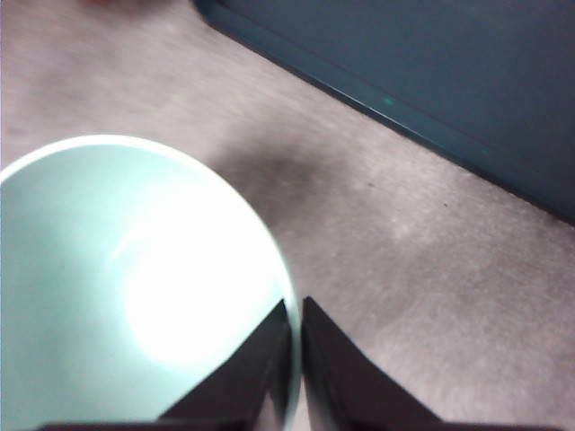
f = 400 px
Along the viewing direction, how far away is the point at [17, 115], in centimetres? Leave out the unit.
22.9
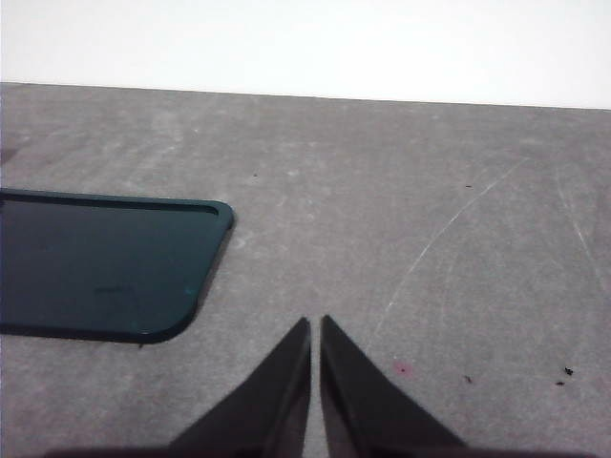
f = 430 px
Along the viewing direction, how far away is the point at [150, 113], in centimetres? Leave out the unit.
61.5
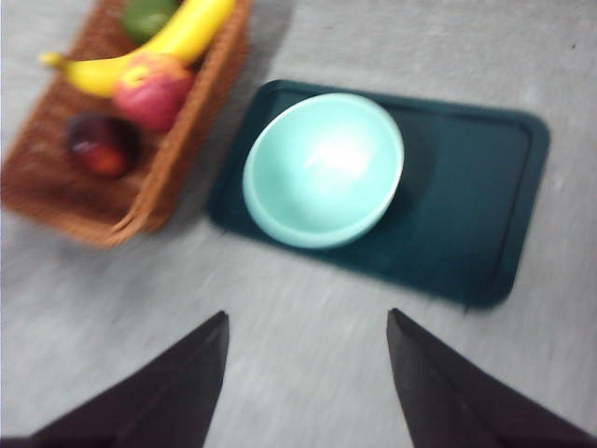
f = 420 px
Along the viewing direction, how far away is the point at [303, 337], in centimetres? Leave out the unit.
33.6
